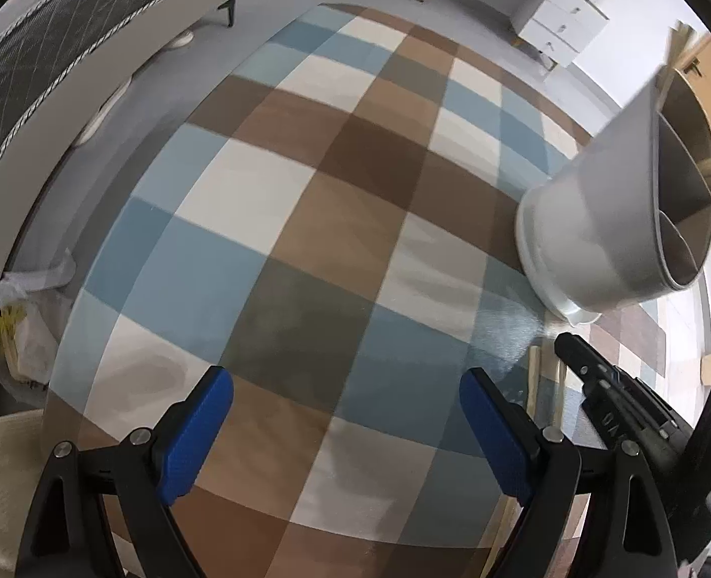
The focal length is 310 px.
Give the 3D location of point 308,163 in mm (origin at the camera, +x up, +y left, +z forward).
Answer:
(78, 29, 181)

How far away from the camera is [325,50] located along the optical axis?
0.727ft

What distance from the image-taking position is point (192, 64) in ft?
1.95

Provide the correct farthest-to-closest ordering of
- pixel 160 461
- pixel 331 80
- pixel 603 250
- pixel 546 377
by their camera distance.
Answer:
pixel 331 80 → pixel 546 377 → pixel 603 250 → pixel 160 461

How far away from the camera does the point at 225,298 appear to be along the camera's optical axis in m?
0.15

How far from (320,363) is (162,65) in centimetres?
94.5

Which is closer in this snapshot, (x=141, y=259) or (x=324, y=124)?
(x=141, y=259)

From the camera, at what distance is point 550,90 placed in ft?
3.52

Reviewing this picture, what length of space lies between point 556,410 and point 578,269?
4.06 inches

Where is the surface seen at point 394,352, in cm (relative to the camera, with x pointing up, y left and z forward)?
(-3.4, -2.1, 16.2)

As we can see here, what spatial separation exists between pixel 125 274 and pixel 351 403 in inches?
5.53

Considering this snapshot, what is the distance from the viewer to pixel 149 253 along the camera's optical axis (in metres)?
0.14

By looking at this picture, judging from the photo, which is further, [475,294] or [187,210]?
[475,294]

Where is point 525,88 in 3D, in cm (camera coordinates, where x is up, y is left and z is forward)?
(26.2, -22.5, 29.8)

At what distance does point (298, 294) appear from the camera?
158mm

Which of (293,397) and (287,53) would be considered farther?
(287,53)

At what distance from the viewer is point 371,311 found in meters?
0.17

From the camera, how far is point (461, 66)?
10.56 inches

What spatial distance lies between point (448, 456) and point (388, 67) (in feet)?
1.02

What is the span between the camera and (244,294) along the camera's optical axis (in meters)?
0.15

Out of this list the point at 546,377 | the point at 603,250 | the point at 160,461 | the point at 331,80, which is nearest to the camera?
the point at 160,461

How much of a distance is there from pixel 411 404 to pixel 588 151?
0.607 ft

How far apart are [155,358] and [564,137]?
17.79 inches
